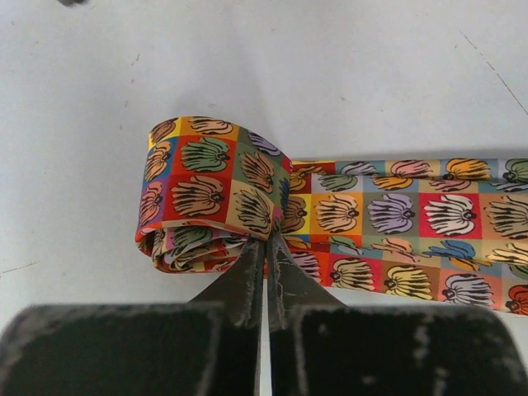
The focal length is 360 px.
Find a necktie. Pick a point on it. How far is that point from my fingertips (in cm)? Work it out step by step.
Where the fingertips would meet: at (266, 241), depth ≈ 14.9 cm
Necktie: at (431, 214), depth ≈ 13.6 cm
Ahead = object depth − fingertip depth = 13.6 − 14.9 = -1.3 cm
Right of the fingertips ≈ 6.4 cm
Down from the fingertips ≈ -1.1 cm
Distance = √(ahead² + right² + down²) = √((-1.3)² + 6.4² + (-1.1)²) = 6.6 cm
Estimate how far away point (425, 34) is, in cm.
17.6
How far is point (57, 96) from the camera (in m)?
0.23
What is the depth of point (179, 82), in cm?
20.8
